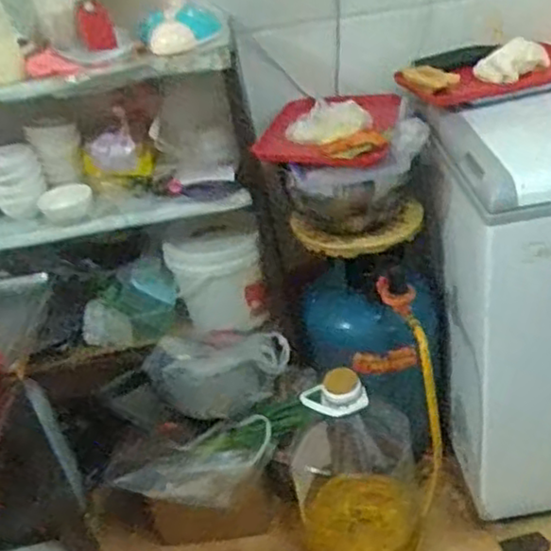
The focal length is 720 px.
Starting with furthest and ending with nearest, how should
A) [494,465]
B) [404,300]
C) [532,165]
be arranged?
[494,465]
[404,300]
[532,165]

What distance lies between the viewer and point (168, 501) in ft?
5.302

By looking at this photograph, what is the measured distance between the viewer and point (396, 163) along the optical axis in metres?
1.402

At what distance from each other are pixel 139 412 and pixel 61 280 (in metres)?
0.328

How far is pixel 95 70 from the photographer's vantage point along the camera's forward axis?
4.442 ft

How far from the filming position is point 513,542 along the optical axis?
5.082 feet

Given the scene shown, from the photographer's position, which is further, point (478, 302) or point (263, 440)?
point (263, 440)

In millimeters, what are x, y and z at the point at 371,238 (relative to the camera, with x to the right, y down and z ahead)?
(193, -73, 1430)

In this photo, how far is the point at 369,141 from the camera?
1.325 m

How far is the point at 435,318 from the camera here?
1.589m

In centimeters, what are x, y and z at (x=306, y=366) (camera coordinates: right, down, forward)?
(7.1, 20.6, 161.0)

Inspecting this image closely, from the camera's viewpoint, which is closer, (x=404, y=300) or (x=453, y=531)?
(x=404, y=300)

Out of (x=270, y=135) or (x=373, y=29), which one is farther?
(x=373, y=29)

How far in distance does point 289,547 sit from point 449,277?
0.732 meters

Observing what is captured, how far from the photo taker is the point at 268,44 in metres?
1.544

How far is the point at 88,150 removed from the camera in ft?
4.937

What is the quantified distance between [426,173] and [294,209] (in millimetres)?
277

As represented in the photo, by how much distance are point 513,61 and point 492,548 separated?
3.481 ft

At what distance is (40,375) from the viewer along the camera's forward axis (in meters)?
1.771

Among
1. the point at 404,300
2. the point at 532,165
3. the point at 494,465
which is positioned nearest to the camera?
the point at 532,165

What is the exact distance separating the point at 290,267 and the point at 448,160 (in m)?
0.409

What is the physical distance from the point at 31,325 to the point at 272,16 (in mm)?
829

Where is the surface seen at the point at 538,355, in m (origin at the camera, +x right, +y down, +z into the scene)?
(0.514, 0.156, 1.357)
